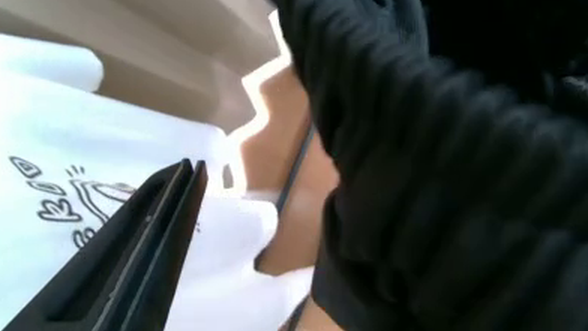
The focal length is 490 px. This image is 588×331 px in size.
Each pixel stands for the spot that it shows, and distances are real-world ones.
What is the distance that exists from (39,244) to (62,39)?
357mm

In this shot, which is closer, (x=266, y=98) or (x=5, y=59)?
(x=5, y=59)

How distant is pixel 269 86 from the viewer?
4.709 feet

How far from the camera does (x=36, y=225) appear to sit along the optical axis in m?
0.482

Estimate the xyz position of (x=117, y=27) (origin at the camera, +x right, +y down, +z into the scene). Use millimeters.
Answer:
(-292, -232, 872)

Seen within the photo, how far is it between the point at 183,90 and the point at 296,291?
467 mm

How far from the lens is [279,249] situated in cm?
136.1

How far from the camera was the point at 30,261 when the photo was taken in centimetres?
45.4

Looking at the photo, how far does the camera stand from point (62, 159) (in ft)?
2.036

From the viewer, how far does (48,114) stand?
62.4 centimetres

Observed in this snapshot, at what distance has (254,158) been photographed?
1.423 metres

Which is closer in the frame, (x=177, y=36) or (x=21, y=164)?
(x=21, y=164)

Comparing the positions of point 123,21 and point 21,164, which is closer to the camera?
point 21,164

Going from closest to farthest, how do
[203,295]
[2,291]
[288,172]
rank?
1. [2,291]
2. [203,295]
3. [288,172]

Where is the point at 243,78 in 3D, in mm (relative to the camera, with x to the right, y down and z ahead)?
(-133, -242, 1400)

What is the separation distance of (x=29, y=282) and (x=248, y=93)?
1018mm

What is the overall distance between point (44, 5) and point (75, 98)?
5.42 inches

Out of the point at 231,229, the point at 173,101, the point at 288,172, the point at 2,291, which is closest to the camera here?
the point at 2,291

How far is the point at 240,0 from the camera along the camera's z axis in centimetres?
118.2

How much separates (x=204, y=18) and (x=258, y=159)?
1.492 ft

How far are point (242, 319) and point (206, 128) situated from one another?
1.644ft

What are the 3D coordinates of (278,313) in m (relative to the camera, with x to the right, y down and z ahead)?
(-0.021, 0.220, 0.721)

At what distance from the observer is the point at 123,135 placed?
74.8 cm
